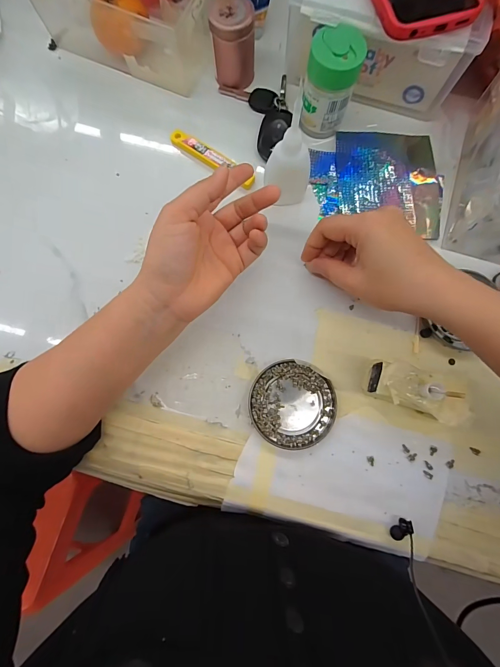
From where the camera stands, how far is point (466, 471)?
29.5 centimetres

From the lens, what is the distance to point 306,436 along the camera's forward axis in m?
0.298

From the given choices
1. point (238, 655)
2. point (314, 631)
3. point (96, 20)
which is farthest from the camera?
point (96, 20)

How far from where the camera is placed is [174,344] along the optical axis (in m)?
0.313

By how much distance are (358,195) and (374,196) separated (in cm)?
1.6

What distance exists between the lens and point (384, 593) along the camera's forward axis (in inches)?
8.26

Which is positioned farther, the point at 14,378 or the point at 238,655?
the point at 14,378

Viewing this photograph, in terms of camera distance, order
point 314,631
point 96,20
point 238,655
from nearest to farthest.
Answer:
point 238,655
point 314,631
point 96,20

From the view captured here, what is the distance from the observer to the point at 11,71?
1.342 ft

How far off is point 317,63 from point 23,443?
39.8cm

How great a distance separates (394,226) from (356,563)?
26.1 cm

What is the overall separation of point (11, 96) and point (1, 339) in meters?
0.344

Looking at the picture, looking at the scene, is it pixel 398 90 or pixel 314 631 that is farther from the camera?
pixel 398 90

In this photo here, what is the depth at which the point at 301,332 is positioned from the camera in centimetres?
31.6

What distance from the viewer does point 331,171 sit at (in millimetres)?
346

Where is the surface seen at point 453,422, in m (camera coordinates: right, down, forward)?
(0.168, 0.073, 0.267)

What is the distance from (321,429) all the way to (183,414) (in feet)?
0.427

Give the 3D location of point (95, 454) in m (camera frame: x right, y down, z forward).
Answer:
(-0.140, 0.110, 0.292)

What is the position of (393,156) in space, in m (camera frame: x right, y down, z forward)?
(0.156, -0.192, 0.349)

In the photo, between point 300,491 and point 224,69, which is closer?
point 300,491

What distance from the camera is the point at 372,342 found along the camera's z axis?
31.3 cm

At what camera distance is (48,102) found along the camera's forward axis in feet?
1.512

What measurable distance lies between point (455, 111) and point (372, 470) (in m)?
0.397
